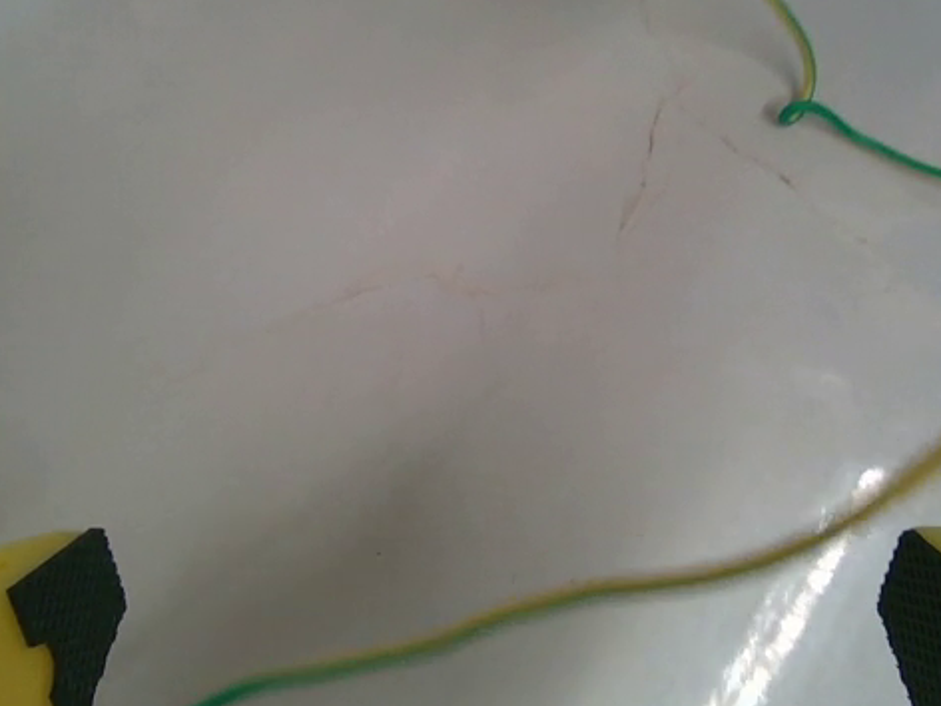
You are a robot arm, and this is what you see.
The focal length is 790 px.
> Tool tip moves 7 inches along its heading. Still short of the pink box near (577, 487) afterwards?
I don't see any pink box in this image.
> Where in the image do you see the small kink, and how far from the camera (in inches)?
(794, 112), 7.7 inches
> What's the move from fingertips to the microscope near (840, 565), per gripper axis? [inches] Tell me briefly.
I can't tell, because I don't see any microscope.
